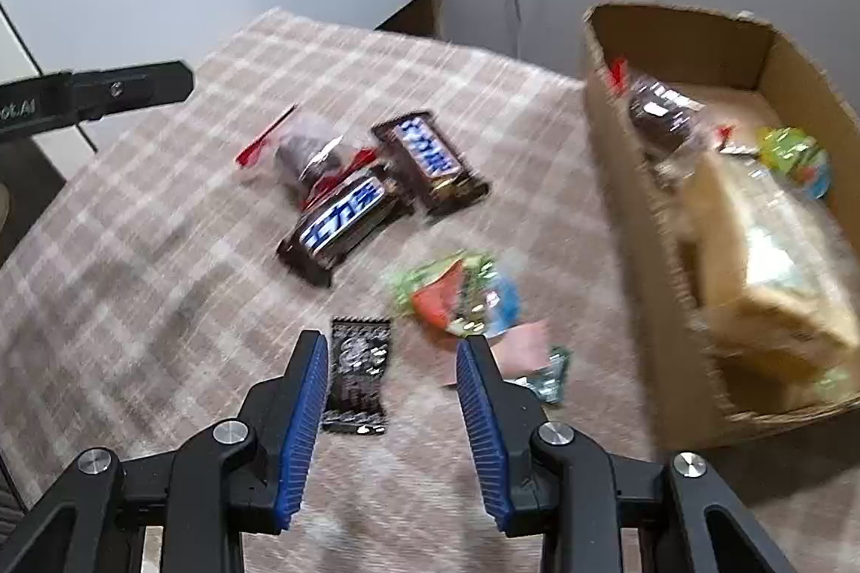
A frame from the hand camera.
From the camera's point of view, which is nearer: the cardboard box or the dark red-wrapped snack at [412, 141]?
Going with the cardboard box.
the dark red-wrapped snack at [412, 141], width
Use inches.
Just about 1.3 inches.
How long would a straight line from the cardboard box at [705, 405] to the dark red-wrapped snack at [412, 141] be? Use inches.
Looks like 7.8 inches.
